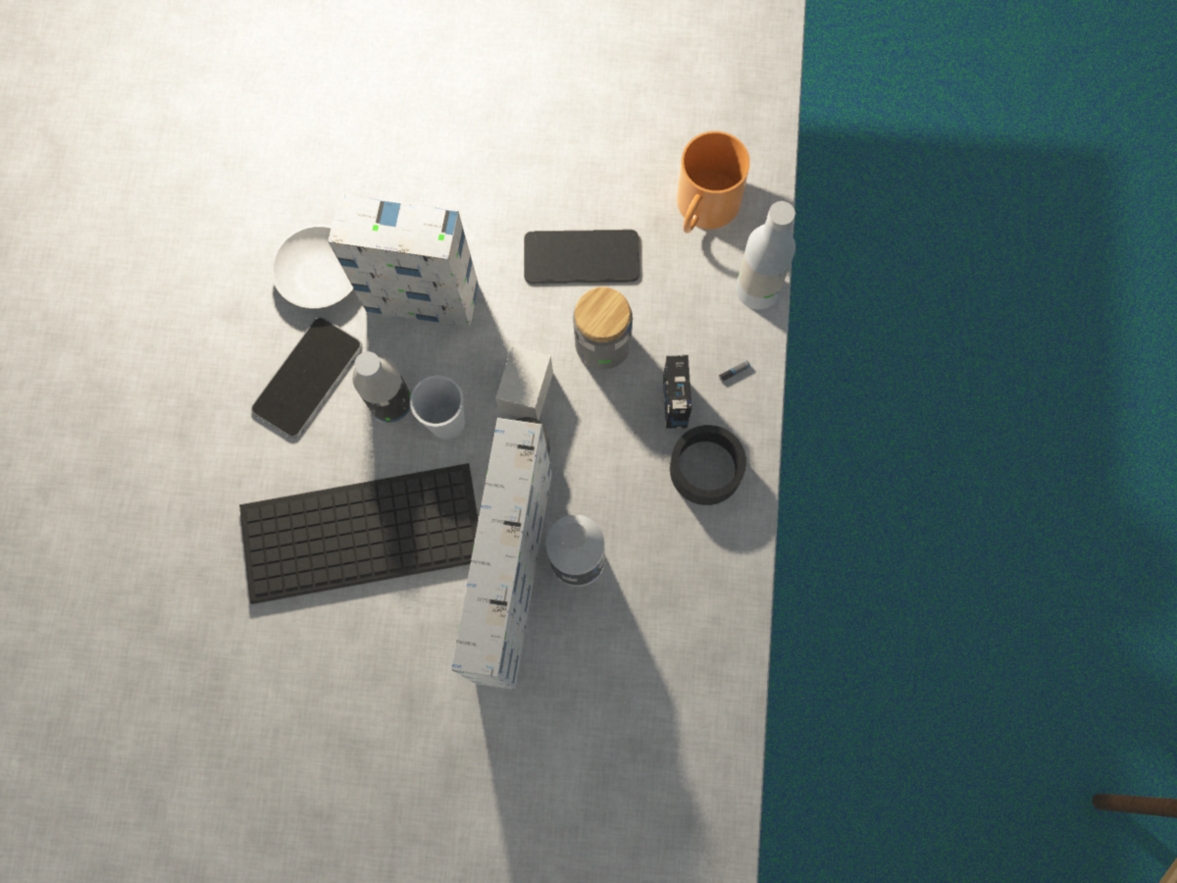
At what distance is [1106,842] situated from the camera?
2019 mm

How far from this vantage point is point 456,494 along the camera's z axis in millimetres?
1514

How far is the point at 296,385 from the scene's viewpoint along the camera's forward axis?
1.57 metres

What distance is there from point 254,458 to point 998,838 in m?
1.41

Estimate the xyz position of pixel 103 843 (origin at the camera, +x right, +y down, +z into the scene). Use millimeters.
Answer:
(-589, 488, 1427)

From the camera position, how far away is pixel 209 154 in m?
1.67

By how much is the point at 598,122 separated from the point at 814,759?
1151 mm

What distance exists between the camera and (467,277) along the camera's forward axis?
4.968 feet

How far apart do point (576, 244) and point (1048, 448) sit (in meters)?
1.09

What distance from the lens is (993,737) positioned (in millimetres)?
2068

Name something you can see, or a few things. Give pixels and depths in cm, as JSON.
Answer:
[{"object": "bowl", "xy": [309, 269], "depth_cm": 161.4}, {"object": "box", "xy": [524, 383], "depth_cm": 150.1}]

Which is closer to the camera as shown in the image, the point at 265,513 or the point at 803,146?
the point at 265,513

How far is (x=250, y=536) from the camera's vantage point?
4.948 feet

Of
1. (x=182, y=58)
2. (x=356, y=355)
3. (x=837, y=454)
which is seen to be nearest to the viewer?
(x=356, y=355)

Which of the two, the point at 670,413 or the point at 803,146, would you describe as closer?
the point at 670,413

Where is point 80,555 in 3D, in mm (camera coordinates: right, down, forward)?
(-656, 148, 1519)

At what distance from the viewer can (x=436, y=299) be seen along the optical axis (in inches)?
59.46

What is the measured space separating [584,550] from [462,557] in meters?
0.20
